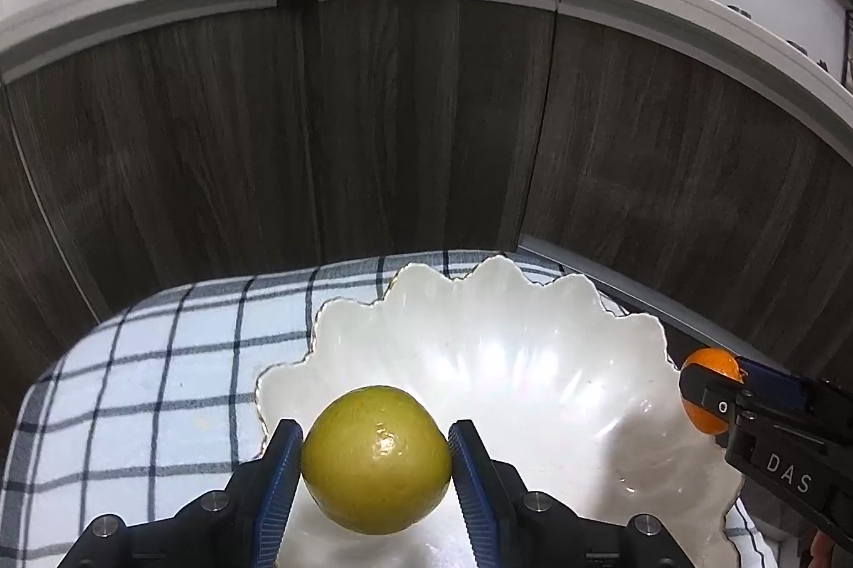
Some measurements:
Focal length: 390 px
1. What would you say the width of the green citrus fruit is?
4.0 centimeters
2. how far is it the green citrus fruit at (377,466) to the white scalloped bowl at (569,392)
20.8 centimeters
3. Which one's nearer, the green citrus fruit or the white scalloped bowl?
the green citrus fruit
